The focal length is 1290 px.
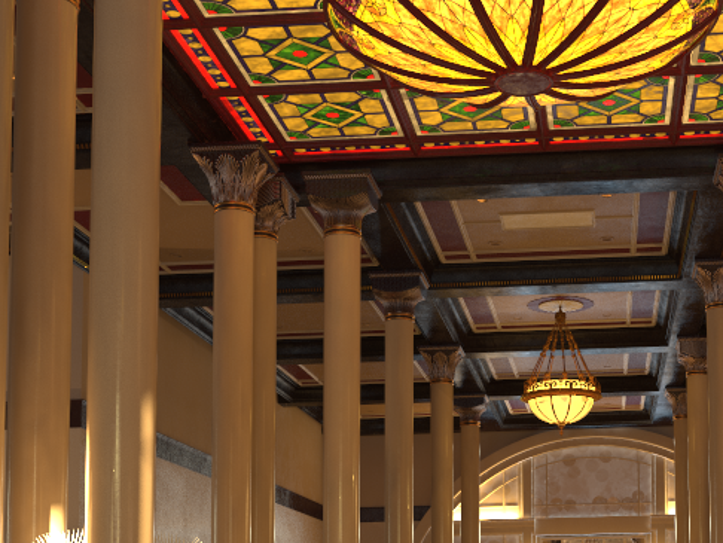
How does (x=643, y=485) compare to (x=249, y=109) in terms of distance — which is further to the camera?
(x=643, y=485)

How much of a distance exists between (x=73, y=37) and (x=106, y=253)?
79.7 inches

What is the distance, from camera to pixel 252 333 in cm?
1211

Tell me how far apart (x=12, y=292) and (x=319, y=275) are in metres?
9.27

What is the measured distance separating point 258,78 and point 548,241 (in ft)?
17.8

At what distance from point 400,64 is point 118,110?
3.53 metres

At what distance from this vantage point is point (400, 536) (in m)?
15.4

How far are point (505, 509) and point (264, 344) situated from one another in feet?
53.3

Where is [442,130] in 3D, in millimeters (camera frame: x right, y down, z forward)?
(755, -1297, 12678)

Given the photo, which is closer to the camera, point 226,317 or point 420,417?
point 226,317

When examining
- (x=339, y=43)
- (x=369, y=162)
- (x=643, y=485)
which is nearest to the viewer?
(x=339, y=43)

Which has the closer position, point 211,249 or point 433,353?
point 211,249

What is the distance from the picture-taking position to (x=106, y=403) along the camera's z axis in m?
6.89

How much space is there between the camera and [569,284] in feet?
54.8

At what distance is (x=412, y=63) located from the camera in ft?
33.7

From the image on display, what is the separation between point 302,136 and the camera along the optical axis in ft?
42.4

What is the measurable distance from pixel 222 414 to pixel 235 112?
2.73 metres

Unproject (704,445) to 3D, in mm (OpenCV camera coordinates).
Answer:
(5156, 2537, 18977)

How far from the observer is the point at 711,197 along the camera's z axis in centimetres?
1341

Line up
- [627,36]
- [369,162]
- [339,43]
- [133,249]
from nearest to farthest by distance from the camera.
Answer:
[133,249]
[627,36]
[339,43]
[369,162]

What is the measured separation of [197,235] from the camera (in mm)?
16006

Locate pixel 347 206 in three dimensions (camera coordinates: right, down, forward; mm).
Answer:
(-135, -601, 12954)

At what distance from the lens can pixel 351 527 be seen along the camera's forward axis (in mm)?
12164
